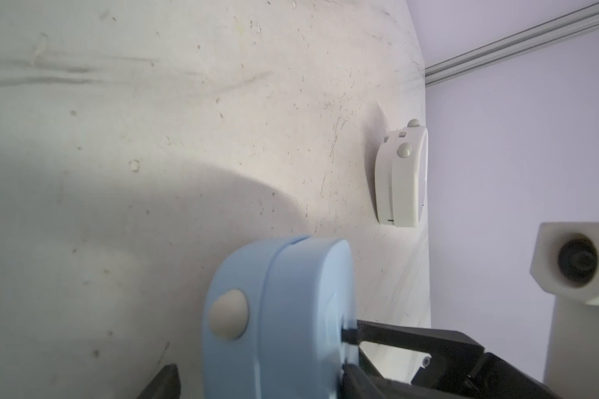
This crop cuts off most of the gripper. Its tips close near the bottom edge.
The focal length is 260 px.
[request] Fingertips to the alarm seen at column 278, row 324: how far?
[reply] roughly 3.3 cm
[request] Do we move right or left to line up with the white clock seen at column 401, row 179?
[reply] My answer: right.
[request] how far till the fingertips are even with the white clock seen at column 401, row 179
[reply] Something like 18.7 cm.
